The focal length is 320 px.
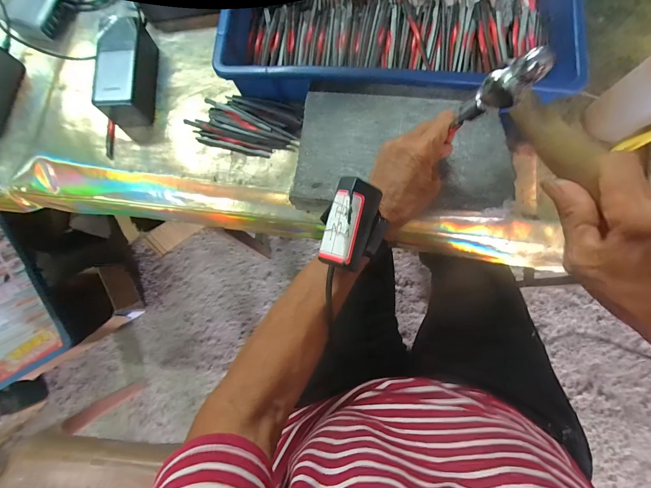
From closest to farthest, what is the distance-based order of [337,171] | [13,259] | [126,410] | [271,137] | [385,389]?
[385,389] < [337,171] < [271,137] < [13,259] < [126,410]

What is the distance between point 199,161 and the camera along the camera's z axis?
42.1 centimetres

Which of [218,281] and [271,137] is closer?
[271,137]

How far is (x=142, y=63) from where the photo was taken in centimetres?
41.0

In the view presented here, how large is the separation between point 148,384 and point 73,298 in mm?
309

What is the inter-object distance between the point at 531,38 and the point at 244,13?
1.209ft

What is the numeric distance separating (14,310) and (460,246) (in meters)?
0.96

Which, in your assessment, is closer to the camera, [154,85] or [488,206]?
[488,206]

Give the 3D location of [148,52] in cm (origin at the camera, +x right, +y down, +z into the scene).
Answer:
(-23.7, -25.6, 42.0)

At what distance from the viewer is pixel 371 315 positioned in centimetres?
42.8

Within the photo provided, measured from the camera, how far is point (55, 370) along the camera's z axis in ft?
2.82

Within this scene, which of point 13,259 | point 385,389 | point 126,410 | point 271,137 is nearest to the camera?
point 385,389

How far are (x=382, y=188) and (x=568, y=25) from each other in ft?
1.06

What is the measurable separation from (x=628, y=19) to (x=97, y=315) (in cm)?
114.1

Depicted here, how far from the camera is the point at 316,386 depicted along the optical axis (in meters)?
0.39

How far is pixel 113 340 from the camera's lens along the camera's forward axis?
899mm

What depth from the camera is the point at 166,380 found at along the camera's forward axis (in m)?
0.88

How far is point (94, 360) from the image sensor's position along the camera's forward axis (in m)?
0.89

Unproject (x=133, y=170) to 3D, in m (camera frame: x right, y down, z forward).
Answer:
(-0.254, -0.098, 0.419)

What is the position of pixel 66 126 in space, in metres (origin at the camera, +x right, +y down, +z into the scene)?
(-0.355, -0.161, 0.432)

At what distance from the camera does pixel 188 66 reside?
0.45m

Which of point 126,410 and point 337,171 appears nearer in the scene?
point 337,171

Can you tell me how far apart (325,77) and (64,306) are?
0.79 metres
